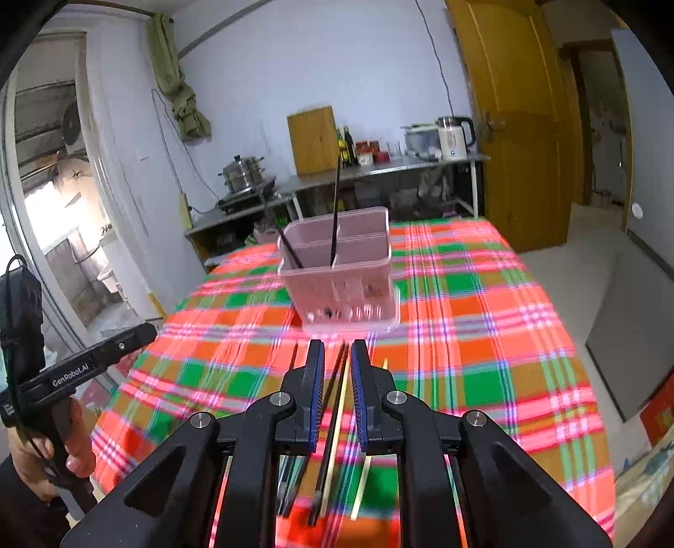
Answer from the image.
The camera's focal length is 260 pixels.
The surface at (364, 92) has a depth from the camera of 137 cm.
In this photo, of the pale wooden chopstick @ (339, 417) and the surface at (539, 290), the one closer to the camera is the pale wooden chopstick @ (339, 417).
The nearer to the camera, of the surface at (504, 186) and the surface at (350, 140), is the surface at (504, 186).
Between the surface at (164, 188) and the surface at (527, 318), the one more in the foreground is the surface at (527, 318).
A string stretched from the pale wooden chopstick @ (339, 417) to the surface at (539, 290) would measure 34 cm.
